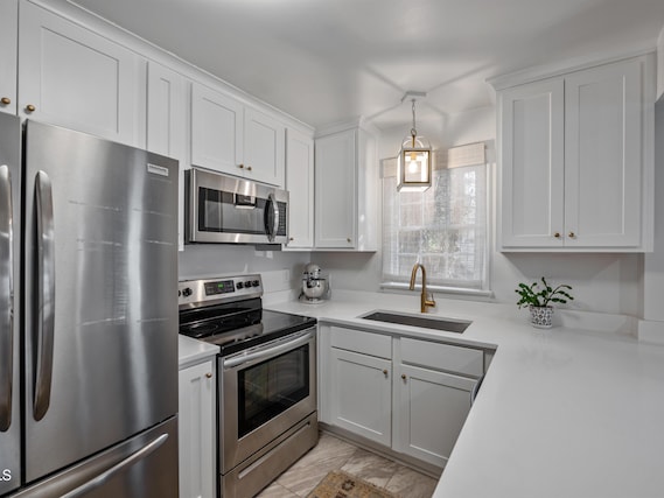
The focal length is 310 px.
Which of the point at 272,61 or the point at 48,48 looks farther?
the point at 272,61

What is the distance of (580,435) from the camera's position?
80 centimetres

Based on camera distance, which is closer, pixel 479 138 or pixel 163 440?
pixel 163 440

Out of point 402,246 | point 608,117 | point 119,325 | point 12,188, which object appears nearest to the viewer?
point 12,188

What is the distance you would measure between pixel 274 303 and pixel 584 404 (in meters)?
2.20

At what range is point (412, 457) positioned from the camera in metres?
1.96

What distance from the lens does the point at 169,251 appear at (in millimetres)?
1330

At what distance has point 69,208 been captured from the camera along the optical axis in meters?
1.04

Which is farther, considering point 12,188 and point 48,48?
point 48,48

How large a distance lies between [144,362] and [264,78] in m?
1.65

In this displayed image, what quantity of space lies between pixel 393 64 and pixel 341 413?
7.36ft

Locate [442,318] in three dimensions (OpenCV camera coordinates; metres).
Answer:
(0.80, 0.50, 2.21)

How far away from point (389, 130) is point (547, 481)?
8.50 ft

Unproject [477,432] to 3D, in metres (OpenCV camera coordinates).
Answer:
(0.39, 0.49, 0.82)

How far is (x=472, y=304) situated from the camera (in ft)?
7.47

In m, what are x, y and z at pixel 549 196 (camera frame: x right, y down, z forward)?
(1.24, -0.30, 1.74)

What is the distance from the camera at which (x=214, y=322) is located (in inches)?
85.0

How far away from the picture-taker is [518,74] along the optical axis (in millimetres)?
1785

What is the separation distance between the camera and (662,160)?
1.56 metres

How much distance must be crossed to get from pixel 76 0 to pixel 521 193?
2332 mm

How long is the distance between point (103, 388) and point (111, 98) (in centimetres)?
125

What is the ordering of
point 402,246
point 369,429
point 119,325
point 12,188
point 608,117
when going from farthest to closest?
point 402,246 > point 369,429 > point 608,117 > point 119,325 > point 12,188

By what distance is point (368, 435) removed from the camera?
2.07m
